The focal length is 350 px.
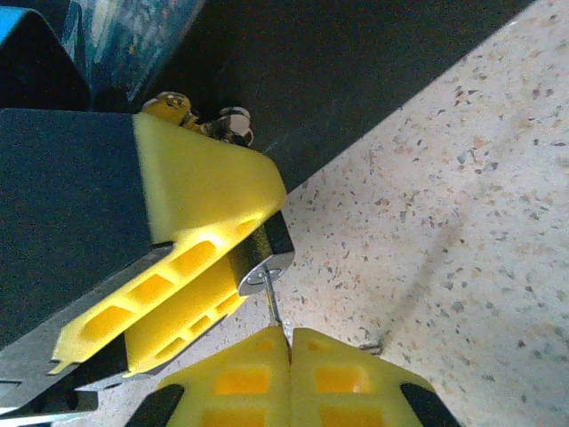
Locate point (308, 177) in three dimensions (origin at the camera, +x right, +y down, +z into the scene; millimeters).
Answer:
(11, -19, 164)

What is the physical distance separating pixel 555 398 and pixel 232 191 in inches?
3.89

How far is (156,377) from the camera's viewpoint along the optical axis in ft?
0.865

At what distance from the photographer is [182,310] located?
0.336ft

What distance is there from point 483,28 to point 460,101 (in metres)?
0.022

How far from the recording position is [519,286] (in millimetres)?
98

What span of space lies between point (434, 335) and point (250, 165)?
0.082m

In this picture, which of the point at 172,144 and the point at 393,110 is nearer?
the point at 172,144

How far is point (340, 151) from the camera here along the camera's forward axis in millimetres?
151

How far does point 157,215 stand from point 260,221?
0.030 m

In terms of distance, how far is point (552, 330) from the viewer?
92 millimetres

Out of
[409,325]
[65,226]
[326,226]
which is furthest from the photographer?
[326,226]

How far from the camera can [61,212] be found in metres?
0.061

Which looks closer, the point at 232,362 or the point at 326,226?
the point at 232,362

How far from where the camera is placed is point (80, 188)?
63 millimetres

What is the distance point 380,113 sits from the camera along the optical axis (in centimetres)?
13.3

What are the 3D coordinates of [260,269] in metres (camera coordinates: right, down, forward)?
(-0.007, 0.015, 0.100)

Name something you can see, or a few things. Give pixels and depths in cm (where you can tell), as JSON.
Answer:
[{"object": "small dark padlock", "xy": [264, 258], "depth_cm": 9.7}, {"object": "key", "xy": [274, 310]}, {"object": "painted box", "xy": [125, 36]}, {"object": "small brass latch", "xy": [171, 107]}, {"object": "speckled table", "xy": [462, 223], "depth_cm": 11.2}]
